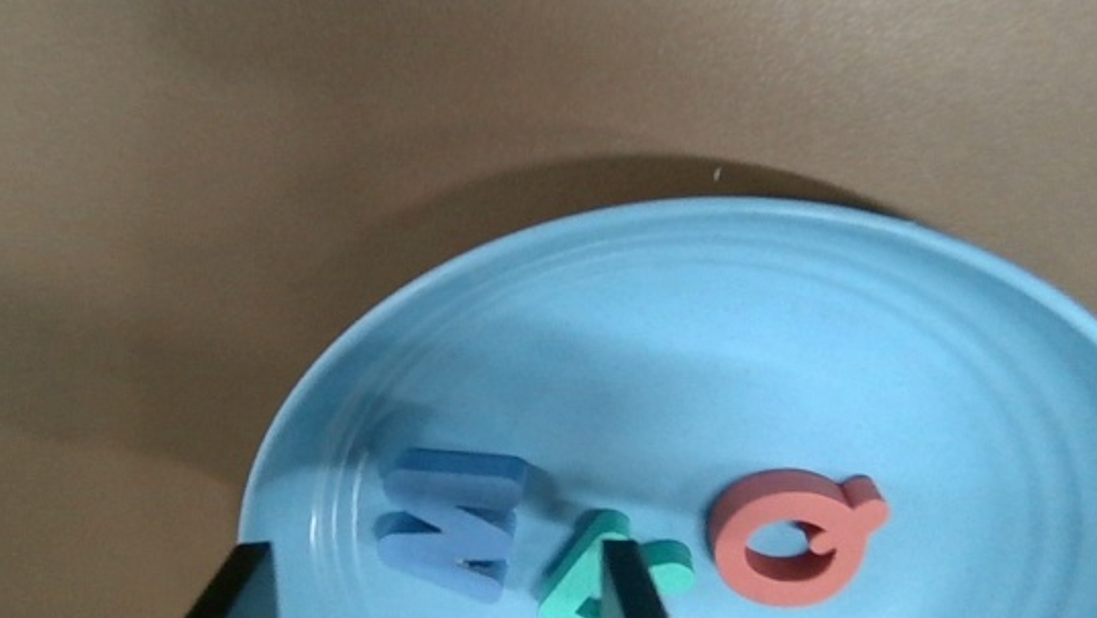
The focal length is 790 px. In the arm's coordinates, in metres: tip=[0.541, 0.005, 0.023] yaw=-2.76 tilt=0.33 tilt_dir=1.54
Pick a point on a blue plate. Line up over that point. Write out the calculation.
Blue plate: pixel (749, 341)
Going straight down, the gripper lands at: (453, 508)
Error right in the picture ≈ 0.061 m
Error up in the picture ≈ 0.045 m
Picture right, in the arm's axes = (cos(yaw), sin(yaw)) = (cos(-2.76), sin(-2.76)) = (-0.928, -0.372)
Picture up, in the arm's axes = (-sin(yaw), cos(yaw)) = (0.372, -0.928)
Move = error right × picture right + error up × picture up = 0.061 × (-0.928, -0.372) + 0.045 × (0.372, -0.928) = (-0.040, -0.064) m
Target = tip + move = (0.541, 0.005) + (-0.040, -0.064) = (0.501, -0.059) m
Length of the move = √((-0.040)² + (-0.064)²) = 0.075 m
Lined up before the move (within 0.02 m)? 0.075 ≥ 0.02, so no
